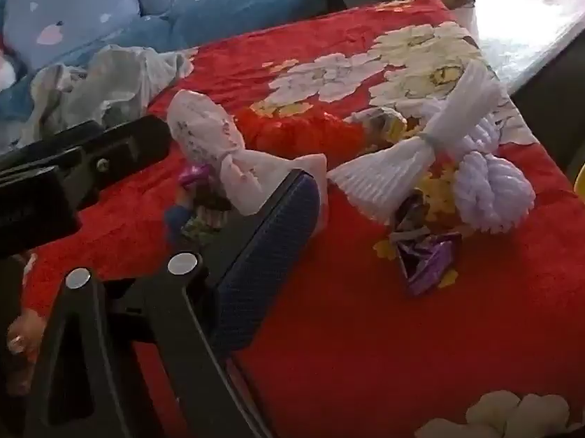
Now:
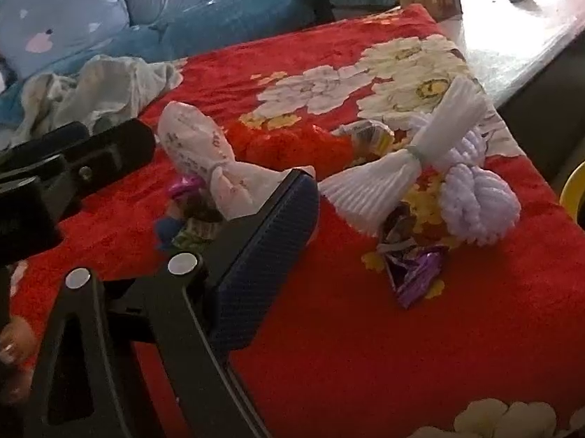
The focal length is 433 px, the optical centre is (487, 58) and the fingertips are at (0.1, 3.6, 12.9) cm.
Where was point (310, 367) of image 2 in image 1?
[318, 361]
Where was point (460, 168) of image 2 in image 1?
[473, 155]
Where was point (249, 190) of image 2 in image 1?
[259, 178]
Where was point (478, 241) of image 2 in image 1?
[491, 229]
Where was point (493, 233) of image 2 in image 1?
[507, 221]
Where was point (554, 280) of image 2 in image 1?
[568, 269]
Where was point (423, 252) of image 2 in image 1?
[437, 240]
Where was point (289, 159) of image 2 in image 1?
[300, 147]
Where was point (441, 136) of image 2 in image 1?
[455, 122]
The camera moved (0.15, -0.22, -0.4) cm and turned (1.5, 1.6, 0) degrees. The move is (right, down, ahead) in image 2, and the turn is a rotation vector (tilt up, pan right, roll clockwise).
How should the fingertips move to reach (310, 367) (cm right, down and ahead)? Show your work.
Match in image 1: (318, 361)
Lens distortion: too large to triangulate
Depth ≈ 18.2 cm
Right of the camera ≈ -10.0 cm
Down from the camera ≈ 17.5 cm
From the fingertips = (right, down, depth) − fingertips = (-10.0, 17.5, 18.2) − (0.1, 3.6, 12.9) = (-10.1, 13.9, 5.3) cm
Would the fingertips close on that exact spot? no
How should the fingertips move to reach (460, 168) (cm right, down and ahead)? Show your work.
Match in image 1: (473, 155)
Lens distortion: small
Without the rotation = (473, 155) rotated by (-1.5, -1.6, 0) degrees = (461, 167)
Parallax in x = 461 − 460 = 1 px, too small to triangulate
Depth ≈ 30.7 cm
Right of the camera ≈ -2.0 cm
Down from the camera ≈ 8.0 cm
From the fingertips = (right, down, depth) − fingertips = (-2.0, 8.0, 30.7) − (0.1, 3.6, 12.9) = (-2.1, 4.4, 17.8) cm
Would the fingertips close on that exact spot? no
